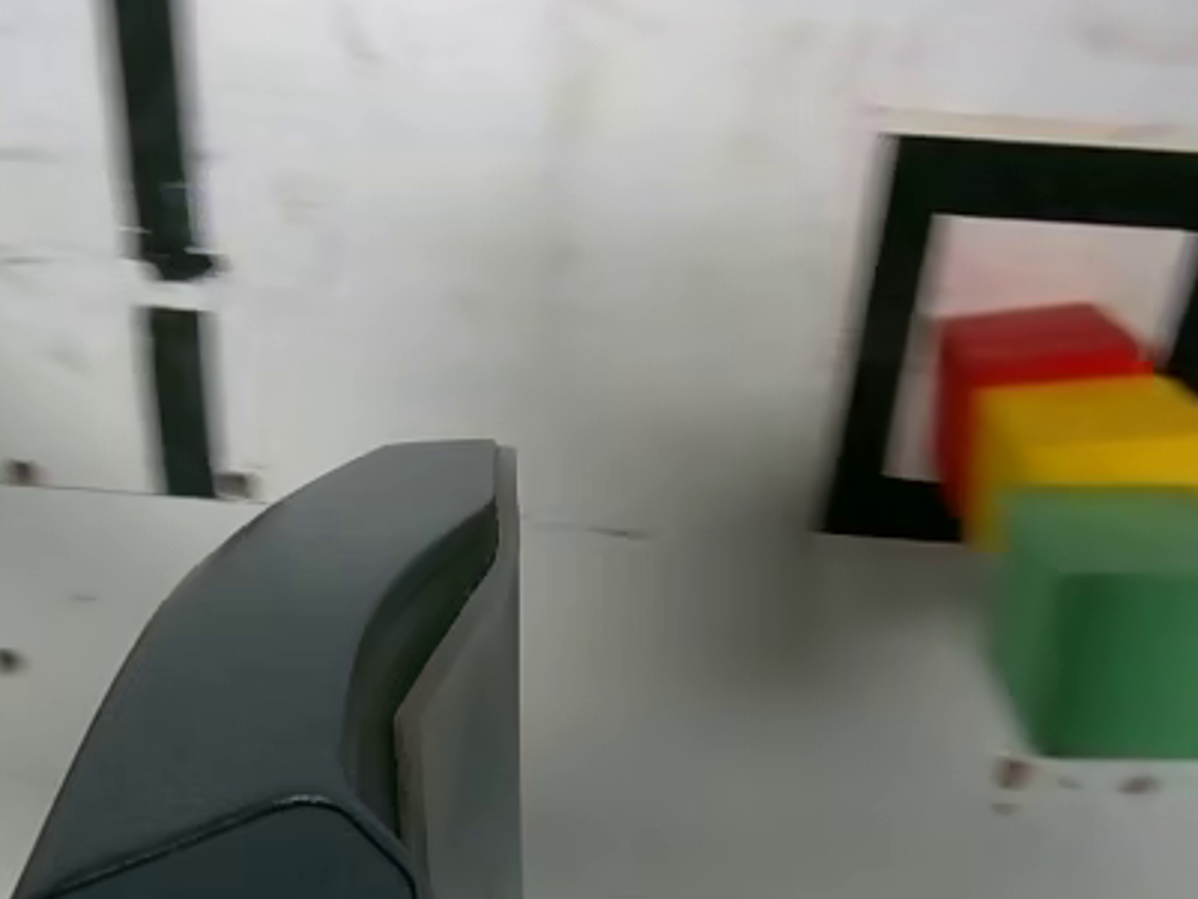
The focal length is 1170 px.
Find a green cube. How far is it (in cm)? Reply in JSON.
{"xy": [1136, 598], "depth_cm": 20.8}
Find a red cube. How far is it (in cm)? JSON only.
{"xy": [1038, 344], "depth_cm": 27.1}
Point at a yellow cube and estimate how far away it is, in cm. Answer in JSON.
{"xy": [1112, 434], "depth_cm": 23.8}
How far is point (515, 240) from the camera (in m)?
0.298
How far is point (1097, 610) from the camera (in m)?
0.210
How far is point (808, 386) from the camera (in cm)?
31.0
